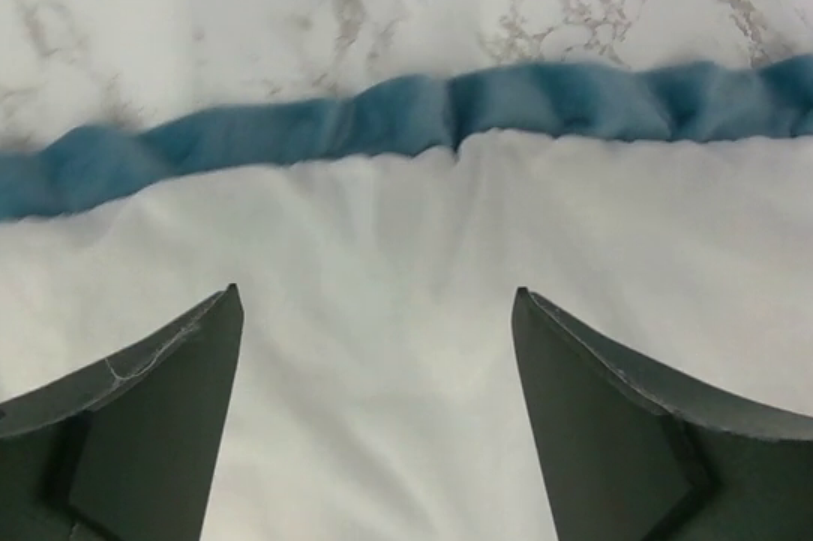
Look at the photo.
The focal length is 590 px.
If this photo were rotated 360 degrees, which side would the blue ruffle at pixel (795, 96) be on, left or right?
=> Right
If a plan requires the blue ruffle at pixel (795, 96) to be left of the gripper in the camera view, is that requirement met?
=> No
